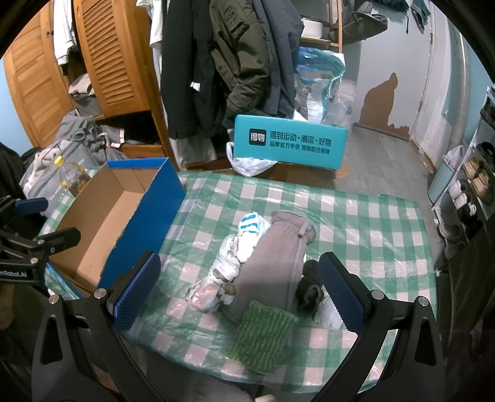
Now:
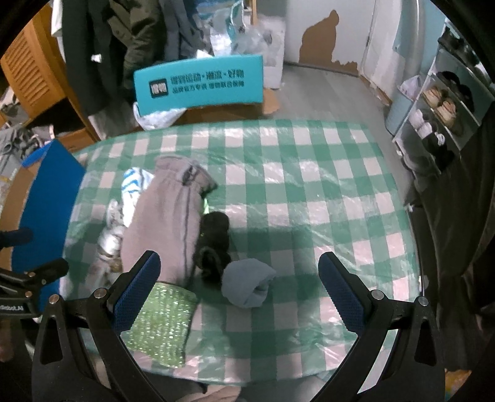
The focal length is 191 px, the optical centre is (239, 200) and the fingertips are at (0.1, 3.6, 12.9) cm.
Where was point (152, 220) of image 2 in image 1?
[272, 260]
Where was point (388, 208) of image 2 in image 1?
[423, 271]
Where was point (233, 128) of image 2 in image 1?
[327, 196]
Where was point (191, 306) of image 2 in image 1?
[292, 326]
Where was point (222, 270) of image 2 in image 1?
[319, 303]
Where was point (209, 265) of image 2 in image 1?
[310, 298]
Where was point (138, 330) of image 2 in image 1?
[244, 343]
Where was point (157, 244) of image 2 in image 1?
[273, 278]
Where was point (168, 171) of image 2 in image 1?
[288, 224]
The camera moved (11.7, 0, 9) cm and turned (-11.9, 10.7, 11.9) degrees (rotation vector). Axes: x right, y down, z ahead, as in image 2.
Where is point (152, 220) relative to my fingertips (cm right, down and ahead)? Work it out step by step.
Match in image 1: (272, 260)
Lens distortion: too large to triangulate
Depth ≈ 22.0 cm
Right of the camera ≈ -10.9 cm
Down from the camera ≈ 2.5 cm
Offset = (right, down, depth) - fingertips = (-10.9, 2.5, 22.0) - (0.1, 3.6, 12.9) = (-11.0, -1.1, 9.1) cm
Between the fingers? no
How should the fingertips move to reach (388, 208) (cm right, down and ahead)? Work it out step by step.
Match in image 1: (423, 271)
Lens distortion: too large to triangulate
Depth ≈ 23.7 cm
Right of the camera ≈ 23.7 cm
Down from the camera ≈ 1.4 cm
Offset = (right, down, depth) - fingertips = (23.7, 1.4, 23.7) - (0.1, 3.6, 12.9) = (23.6, -2.2, 10.8) cm
Between the fingers? no
